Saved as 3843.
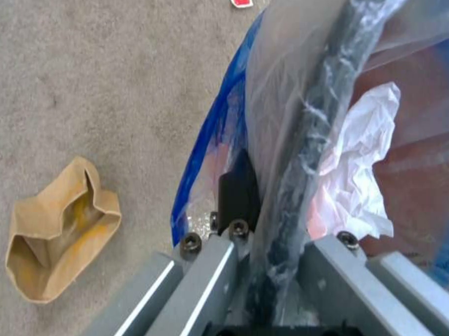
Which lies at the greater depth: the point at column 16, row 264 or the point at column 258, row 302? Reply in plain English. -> Of the point at column 16, row 264 and the point at column 258, row 302, the one with the larger depth is the point at column 16, row 264.
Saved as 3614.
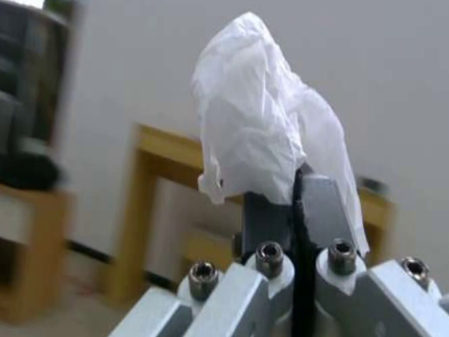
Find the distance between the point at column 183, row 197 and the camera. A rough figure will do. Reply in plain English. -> In this image, the depth of the point at column 183, row 197 is roughly 2313 mm.
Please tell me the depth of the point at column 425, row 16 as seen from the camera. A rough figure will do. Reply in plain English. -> The camera is separated from the point at column 425, row 16 by 1929 mm.
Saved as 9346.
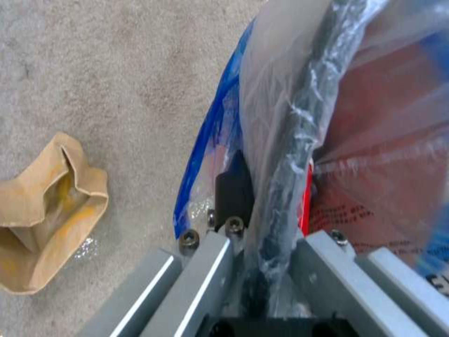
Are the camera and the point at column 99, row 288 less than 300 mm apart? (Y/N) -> N.
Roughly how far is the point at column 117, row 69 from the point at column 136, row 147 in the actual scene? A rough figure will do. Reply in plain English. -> A string stretched from the point at column 117, row 69 to the point at column 136, row 147 would measure 102 mm.
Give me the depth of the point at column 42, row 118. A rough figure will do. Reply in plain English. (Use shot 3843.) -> The point at column 42, row 118 sits 404 mm from the camera.
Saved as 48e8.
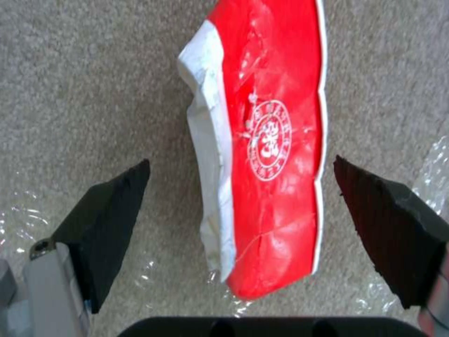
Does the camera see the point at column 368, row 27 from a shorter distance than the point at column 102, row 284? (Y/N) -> N.
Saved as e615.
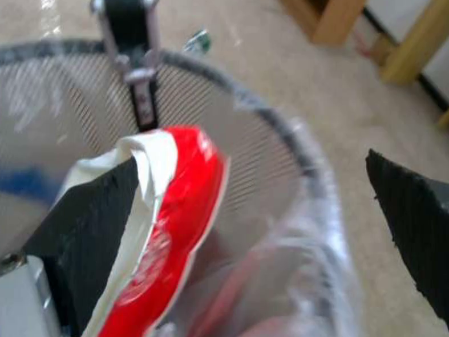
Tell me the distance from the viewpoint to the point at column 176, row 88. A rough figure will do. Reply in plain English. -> As far as I can tell, the point at column 176, row 88 is 255 mm from the camera.
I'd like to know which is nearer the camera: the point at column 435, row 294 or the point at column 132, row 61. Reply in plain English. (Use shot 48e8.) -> Of the point at column 435, row 294 and the point at column 132, row 61, nearest the camera position is the point at column 435, row 294.
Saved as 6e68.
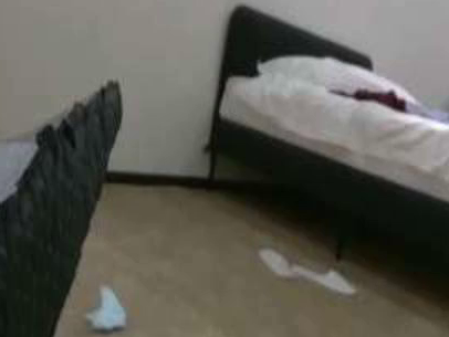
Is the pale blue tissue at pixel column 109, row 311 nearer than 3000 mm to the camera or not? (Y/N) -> Y.
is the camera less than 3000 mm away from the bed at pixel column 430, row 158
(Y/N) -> Y.
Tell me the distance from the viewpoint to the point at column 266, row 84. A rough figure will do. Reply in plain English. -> The distance between the lens and the point at column 266, row 84 is 2957 mm.
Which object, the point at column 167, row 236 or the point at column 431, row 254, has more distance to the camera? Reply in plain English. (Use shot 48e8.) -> Depth comparison of the point at column 167, row 236 and the point at column 431, row 254: the farther is the point at column 167, row 236.
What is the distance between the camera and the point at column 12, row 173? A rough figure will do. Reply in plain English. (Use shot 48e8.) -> Along the camera's viewing axis, the point at column 12, row 173 is 150 mm out.
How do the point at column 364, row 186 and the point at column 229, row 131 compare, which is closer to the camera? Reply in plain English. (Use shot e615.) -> Checking the point at column 364, row 186 against the point at column 229, row 131, the one with less depth is the point at column 229, row 131.
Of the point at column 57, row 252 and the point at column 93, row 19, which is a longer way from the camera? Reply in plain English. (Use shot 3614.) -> When the point at column 57, row 252 and the point at column 93, row 19 are compared by camera distance, the farther is the point at column 93, row 19.
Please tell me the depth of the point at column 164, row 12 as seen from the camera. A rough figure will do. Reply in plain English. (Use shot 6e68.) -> Along the camera's viewing axis, the point at column 164, row 12 is 2878 mm out.
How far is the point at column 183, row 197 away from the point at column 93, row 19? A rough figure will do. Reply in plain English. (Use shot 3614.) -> The segment joining the point at column 183, row 197 and the point at column 93, row 19 has a length of 1193 mm.
